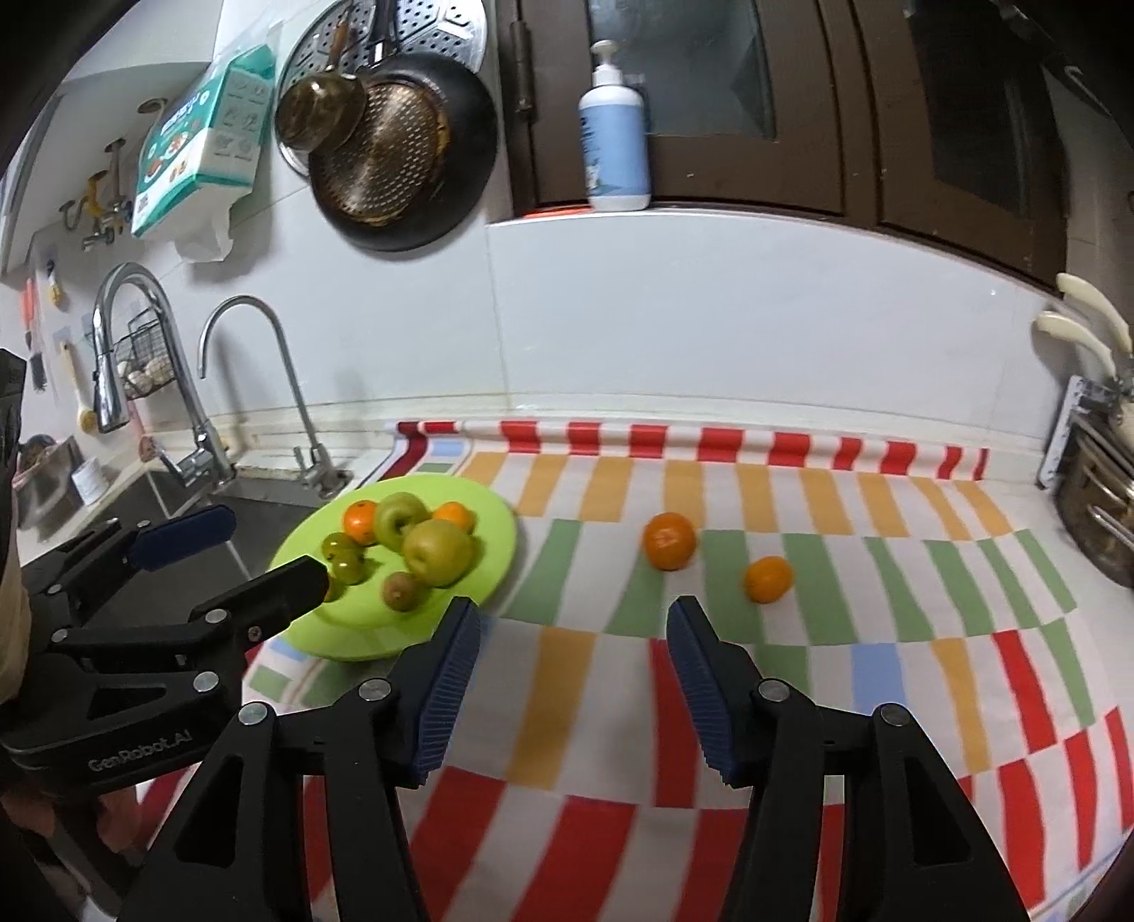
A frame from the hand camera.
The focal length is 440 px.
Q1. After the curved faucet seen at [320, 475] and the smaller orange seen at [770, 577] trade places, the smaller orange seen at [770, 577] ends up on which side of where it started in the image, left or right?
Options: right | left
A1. left

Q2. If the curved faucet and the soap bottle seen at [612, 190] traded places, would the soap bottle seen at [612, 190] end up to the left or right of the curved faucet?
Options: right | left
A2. left

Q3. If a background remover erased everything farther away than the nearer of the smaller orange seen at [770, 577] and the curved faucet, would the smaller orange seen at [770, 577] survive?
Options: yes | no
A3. yes

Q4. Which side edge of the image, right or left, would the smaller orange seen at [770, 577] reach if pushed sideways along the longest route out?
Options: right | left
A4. left

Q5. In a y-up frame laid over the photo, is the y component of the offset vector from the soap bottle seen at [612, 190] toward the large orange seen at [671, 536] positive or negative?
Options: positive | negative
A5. negative

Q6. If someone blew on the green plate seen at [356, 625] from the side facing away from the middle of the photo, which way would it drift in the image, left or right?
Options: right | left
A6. right

